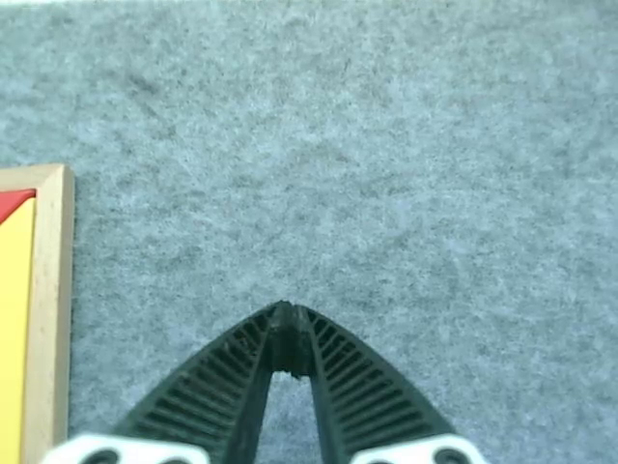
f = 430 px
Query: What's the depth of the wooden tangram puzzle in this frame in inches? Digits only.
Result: 6.1
